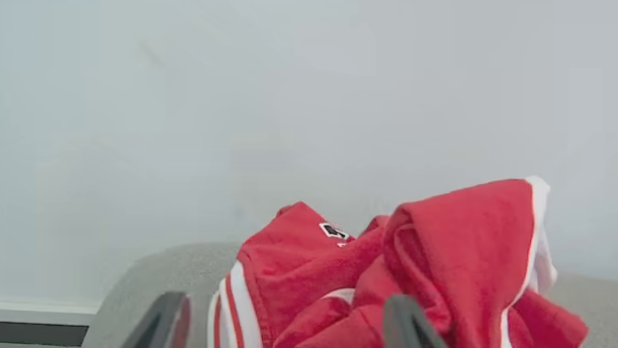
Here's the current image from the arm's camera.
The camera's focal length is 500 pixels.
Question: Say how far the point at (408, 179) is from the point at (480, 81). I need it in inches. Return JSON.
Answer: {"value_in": 6.1}

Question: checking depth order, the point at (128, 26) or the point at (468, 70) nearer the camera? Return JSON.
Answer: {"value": "point at (128, 26)"}

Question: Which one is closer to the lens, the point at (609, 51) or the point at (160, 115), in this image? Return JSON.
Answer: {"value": "point at (160, 115)"}

